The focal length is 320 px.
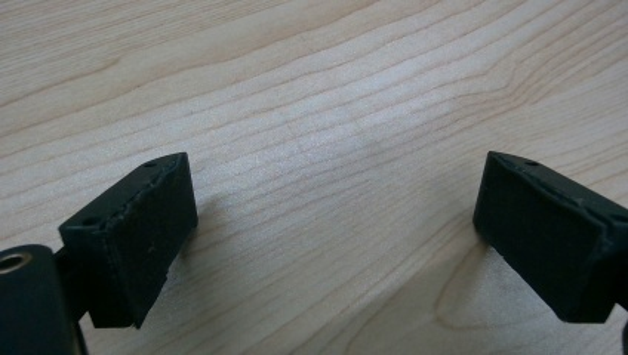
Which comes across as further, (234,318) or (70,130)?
(70,130)

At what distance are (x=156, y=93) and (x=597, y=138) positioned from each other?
160 mm

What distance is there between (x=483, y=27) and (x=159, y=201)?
141mm

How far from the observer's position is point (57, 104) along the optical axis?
0.12 meters

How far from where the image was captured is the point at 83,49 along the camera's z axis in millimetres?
125

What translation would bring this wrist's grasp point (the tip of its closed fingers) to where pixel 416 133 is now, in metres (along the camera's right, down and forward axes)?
(0.026, -0.017, 0.002)

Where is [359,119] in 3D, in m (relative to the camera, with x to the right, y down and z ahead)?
(0.016, -0.021, 0.115)

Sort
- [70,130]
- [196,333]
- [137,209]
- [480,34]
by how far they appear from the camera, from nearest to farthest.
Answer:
[137,209]
[196,333]
[70,130]
[480,34]

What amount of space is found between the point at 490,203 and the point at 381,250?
33 mm

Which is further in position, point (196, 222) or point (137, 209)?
point (196, 222)

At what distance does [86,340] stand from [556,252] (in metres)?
0.12

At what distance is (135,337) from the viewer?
8.7 cm

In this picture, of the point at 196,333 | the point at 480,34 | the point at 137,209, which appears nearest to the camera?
the point at 137,209

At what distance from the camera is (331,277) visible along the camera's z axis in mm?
94

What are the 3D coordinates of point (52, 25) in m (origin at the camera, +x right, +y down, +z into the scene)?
(-0.106, -0.062, 0.130)

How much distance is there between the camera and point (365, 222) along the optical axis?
0.10 meters

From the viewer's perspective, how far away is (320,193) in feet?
0.34

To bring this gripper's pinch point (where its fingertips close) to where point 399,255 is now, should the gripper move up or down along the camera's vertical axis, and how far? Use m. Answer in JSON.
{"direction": "down", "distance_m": 0.021}

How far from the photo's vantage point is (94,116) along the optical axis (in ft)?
0.37

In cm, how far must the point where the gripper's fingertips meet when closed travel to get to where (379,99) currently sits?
3.5

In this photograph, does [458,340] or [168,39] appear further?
[168,39]

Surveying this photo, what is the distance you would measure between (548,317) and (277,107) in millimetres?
106

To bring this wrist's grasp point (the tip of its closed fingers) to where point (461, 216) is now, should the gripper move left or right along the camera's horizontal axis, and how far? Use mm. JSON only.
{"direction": "right", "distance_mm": 37}

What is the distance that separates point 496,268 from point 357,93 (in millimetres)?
74

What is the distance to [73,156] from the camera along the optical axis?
10.8cm

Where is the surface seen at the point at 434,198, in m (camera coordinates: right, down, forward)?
(0.039, 0.007, 0.104)

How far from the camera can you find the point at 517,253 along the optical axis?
0.08 metres
